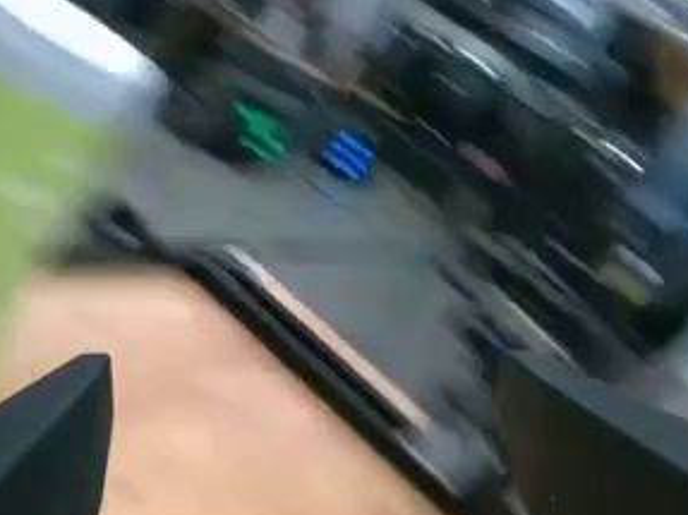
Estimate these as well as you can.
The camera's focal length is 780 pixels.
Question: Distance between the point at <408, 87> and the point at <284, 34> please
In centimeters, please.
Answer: About 100.7 cm

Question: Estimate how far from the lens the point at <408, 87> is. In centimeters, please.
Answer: About 559.5 cm

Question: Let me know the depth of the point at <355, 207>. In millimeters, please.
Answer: About 5704 mm

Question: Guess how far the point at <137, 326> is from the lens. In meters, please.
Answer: About 0.623 m

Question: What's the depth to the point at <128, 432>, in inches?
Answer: About 19.4 in

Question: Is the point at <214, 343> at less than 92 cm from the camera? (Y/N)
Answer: Y

